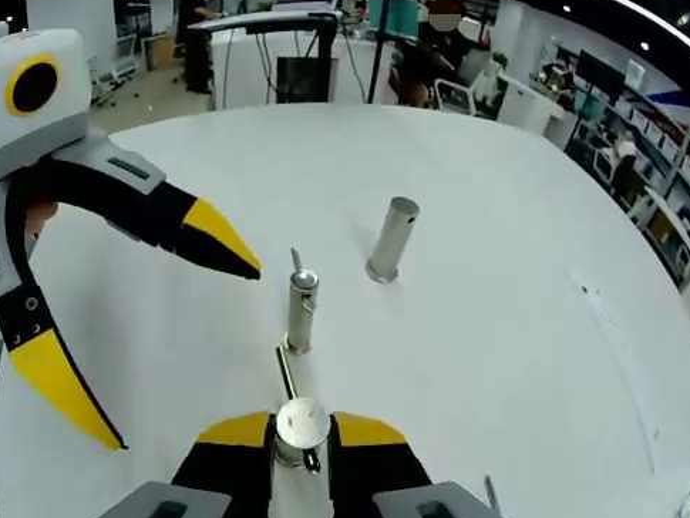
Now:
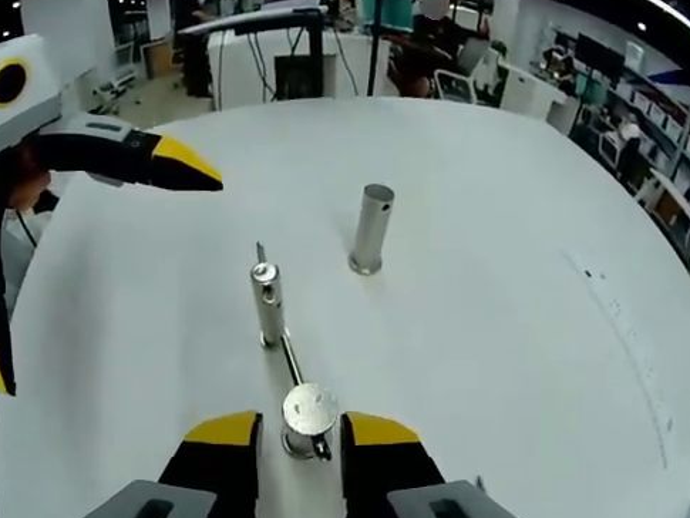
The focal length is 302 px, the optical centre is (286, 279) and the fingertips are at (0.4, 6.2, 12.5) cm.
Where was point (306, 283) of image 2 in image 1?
[329, 289]
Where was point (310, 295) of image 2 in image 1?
[331, 300]
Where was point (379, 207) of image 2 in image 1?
[405, 219]
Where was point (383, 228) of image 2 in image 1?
[404, 239]
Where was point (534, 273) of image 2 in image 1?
[536, 288]
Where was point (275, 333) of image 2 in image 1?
[301, 338]
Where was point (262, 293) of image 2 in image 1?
[300, 300]
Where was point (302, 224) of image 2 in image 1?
[319, 229]
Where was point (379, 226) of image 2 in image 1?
[400, 238]
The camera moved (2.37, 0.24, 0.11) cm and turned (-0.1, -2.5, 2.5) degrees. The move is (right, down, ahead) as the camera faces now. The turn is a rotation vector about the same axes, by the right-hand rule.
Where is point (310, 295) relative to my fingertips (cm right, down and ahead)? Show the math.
In image 1: (331, 300)
Lens distortion: small
Corrected for the turn = (331, 300) rotated by (0.1, 2.5, -2.5) degrees = (345, 297)
Shift in x = 345 - 310 = 35 px
Pixels from centre = 345 - 286 = 59 px
Depth = (focal length * move right - pixels from centre * move ahead) / shift = (302 * 2.37 - 59 * 0.11) / 35 = (715.74 - 6.49) / 35 = 709.25 / 35 = 20.3 cm
Right of the camera = (x - centre x) * depth / focal length = (310 - 286) * 20.3 / 302 = 1.6 cm
Down from the camera = (y - centre y) * depth / focal length = (295 - 279) * 20.3 / 302 = 1.1 cm
From the fingertips = (right, down, depth) - fingertips = (1.6, 1.1, 20.3) - (0.4, 6.2, 12.5) = (1.2, -5.1, 7.8) cm
Between the fingers? no
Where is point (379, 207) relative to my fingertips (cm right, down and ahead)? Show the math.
In image 1: (405, 219)
Lens distortion: small
Corrected for the turn = (405, 219) rotated by (0.1, 2.5, -2.5) degrees = (418, 212)
Shift in x = 418 - 379 = 39 px
Pixels from centre = 418 - 286 = 132 px
Depth = (focal length * move right - pixels from centre * move ahead) / shift = (302 * 2.37 - 132 * 0.11) / 39 = (715.74 - 14.52) / 39 = 701.22 / 39 = 18.0 cm
Right of the camera: about 5.9 cm
Down from the camera: about -4.6 cm
From the fingertips = (right, down, depth) - fingertips = (5.9, -4.6, 18.0) - (0.4, 6.2, 12.5) = (5.5, -10.8, 5.5) cm
Between the fingers? no
